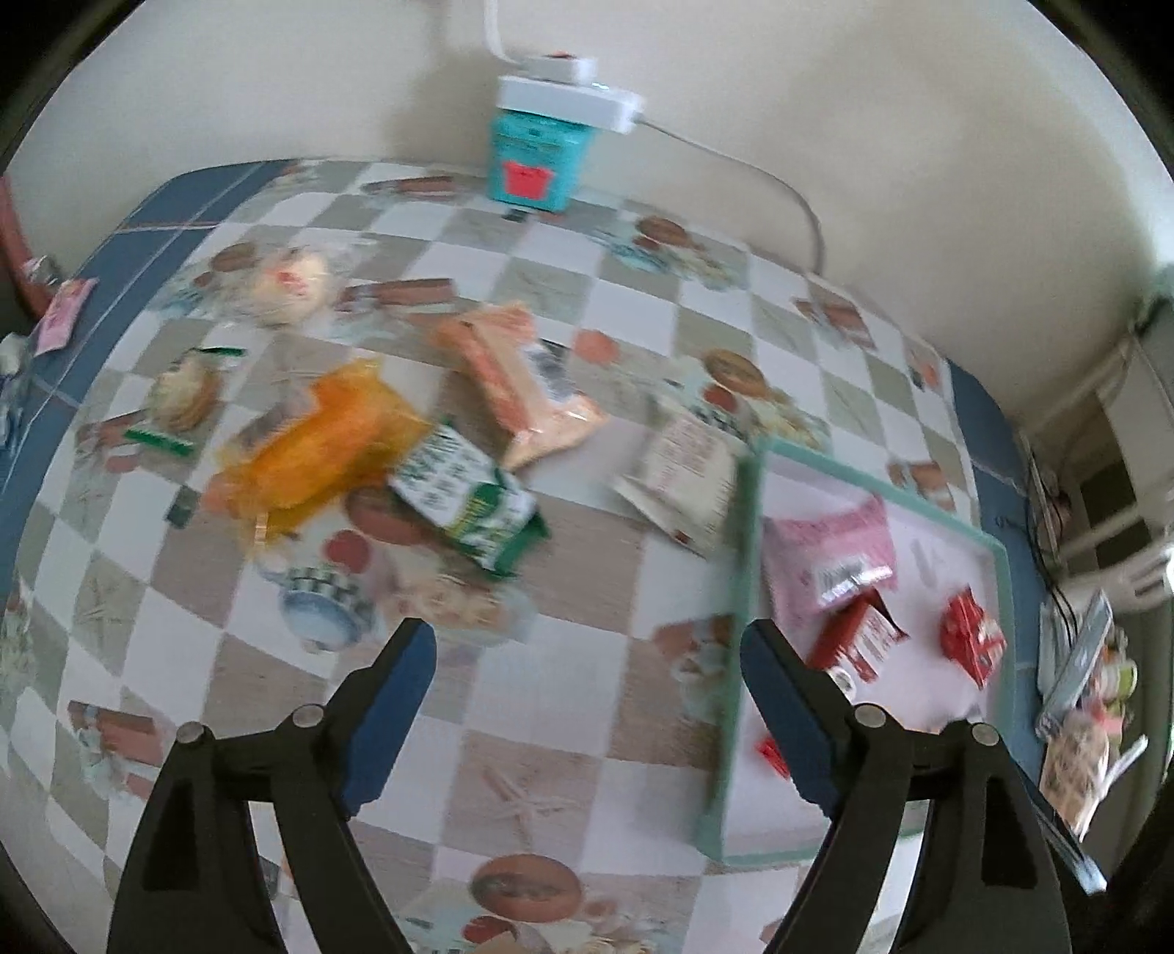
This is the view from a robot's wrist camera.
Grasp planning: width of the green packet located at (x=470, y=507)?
4.0 centimetres

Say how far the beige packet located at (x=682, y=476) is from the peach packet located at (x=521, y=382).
9.7 centimetres

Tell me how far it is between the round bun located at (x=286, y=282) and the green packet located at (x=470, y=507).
18.7 centimetres

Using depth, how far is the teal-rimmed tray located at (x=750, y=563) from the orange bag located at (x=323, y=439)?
21.5 centimetres

